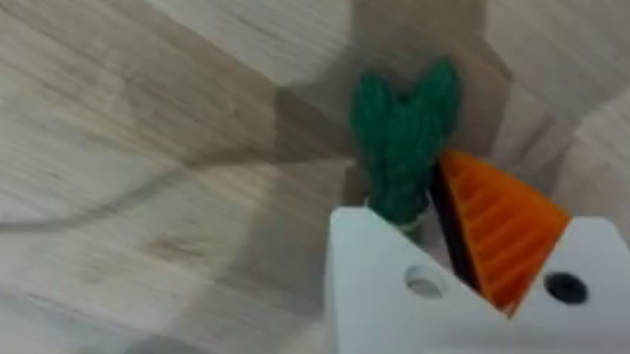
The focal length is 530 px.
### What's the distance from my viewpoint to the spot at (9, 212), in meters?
about 0.188 m

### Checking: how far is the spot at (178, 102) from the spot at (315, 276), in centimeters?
about 9.3 cm

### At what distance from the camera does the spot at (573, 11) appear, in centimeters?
about 16.8 cm

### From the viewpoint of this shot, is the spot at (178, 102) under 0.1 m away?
no

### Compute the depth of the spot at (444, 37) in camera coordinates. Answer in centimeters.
about 16.7 cm

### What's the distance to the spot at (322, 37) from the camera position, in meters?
about 0.163 m

